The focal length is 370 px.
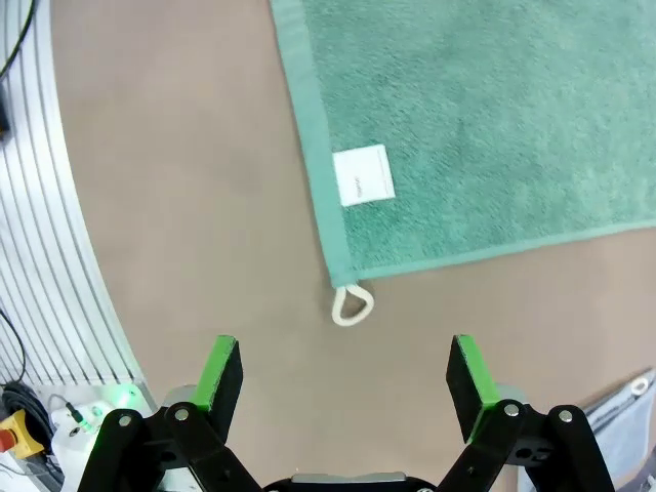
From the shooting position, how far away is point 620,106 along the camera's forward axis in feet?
0.659

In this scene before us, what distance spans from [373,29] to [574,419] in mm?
216

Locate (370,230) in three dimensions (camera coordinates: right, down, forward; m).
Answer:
(0.025, -0.015, 0.232)

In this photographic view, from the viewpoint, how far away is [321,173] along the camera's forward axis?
0.221 m

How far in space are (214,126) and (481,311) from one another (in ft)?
0.721

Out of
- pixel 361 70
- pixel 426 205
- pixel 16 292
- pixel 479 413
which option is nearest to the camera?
pixel 479 413

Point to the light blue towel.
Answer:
(630, 394)

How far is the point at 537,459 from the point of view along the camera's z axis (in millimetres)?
84

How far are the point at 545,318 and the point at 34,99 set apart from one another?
58.5 centimetres

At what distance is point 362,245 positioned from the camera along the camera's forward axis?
0.772 feet

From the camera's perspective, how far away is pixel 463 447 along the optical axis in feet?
0.980

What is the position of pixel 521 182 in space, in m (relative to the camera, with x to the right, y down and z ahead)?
(0.127, -0.047, 0.221)

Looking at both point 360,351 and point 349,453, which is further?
point 349,453

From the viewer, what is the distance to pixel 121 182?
0.724 ft

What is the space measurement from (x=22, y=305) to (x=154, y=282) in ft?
1.217

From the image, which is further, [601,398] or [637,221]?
[601,398]

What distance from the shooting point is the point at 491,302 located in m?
0.250

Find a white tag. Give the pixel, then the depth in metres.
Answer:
[364,174], 0.220 metres

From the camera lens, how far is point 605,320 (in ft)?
0.849
